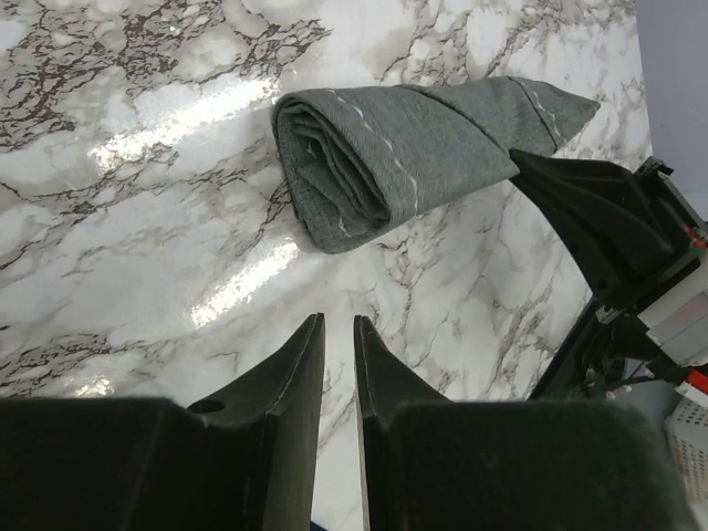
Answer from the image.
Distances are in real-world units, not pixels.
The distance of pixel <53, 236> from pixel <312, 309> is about 134 mm.
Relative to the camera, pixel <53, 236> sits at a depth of 172 mm.
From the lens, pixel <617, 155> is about 573 mm away.
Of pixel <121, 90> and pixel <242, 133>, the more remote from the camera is pixel <242, 133>.
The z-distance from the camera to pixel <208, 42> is 209 mm.
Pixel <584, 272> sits 285 mm from the camera.
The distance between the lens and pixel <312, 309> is 258 mm.
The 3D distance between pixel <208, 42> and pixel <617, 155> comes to 558 mm.
